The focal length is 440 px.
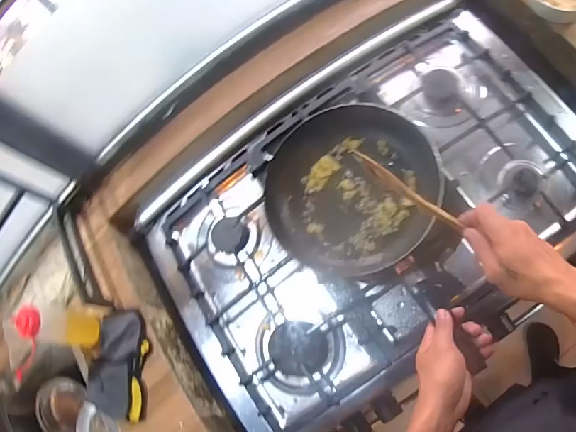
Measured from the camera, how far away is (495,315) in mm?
665

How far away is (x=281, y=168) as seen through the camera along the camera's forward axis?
724 millimetres

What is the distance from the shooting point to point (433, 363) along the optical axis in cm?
46.6

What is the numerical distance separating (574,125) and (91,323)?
3.192 feet

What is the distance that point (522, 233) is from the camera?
1.491 ft

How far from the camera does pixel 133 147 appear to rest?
2.845ft

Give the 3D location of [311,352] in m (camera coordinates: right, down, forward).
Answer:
(0.033, 0.221, 0.692)

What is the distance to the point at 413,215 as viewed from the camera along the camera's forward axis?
2.170 feet

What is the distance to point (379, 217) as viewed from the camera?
670 millimetres

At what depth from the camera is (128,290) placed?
79.9 cm

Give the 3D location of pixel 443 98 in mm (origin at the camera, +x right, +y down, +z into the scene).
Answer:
(275, -224, 755)

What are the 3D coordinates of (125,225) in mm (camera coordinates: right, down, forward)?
(-347, 8, 879)

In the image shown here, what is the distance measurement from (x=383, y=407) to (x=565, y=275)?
415 mm

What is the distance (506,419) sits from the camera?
15.97 inches
